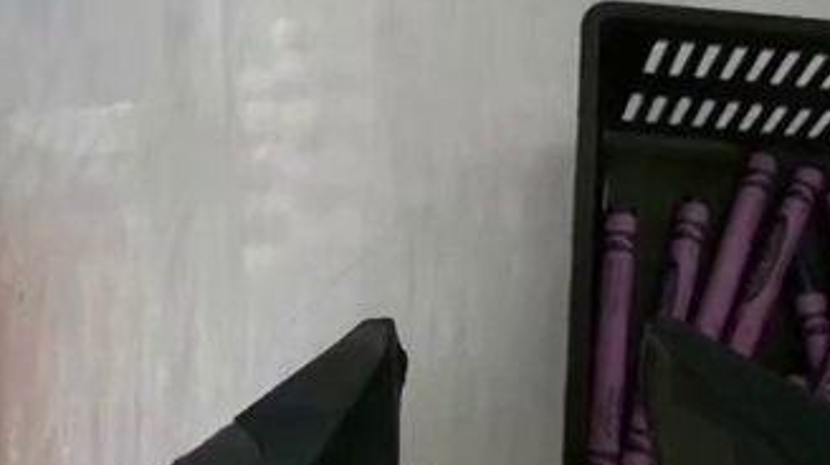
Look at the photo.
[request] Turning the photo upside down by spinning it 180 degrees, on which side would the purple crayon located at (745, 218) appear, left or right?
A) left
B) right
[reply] A
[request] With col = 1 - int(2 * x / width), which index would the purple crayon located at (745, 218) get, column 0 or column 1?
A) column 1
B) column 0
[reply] B
